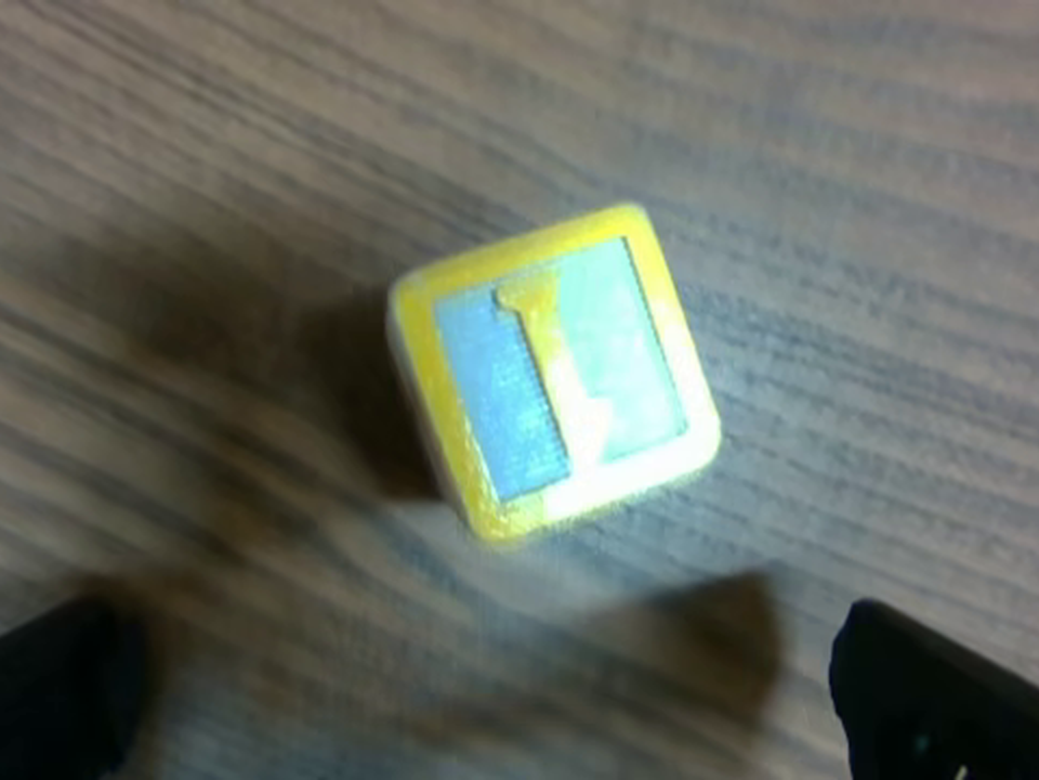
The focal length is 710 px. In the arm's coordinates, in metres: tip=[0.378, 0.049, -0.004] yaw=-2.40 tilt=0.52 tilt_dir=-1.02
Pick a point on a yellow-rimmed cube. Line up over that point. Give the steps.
Yellow-rimmed cube: pixel (555, 373)
Going straight down, the gripper lands at: (447, 626)
Gap right in the image ≈ 0.008 m
Gap up in the image ≈ 0.034 m
Image right, in the arm's axes = (cos(yaw), sin(yaw)) = (cos(-2.40), sin(-2.40)) = (-0.737, -0.675)
Image up, in the arm's axes = (-sin(yaw), cos(yaw)) = (0.675, -0.737)
Move = gap right × image right + gap up × image up = 0.008 × (-0.737, -0.675) + 0.034 × (0.675, -0.737) = (0.017, -0.030) m
New position = tip + move = (0.378, 0.049) + (0.017, -0.030) = (0.395, 0.019) m
Distance to move = √(0.017² + (-0.030)²) = 0.034 m
Lined up to begin with (within 0.02 m)? 0.034 ≥ 0.02, so no
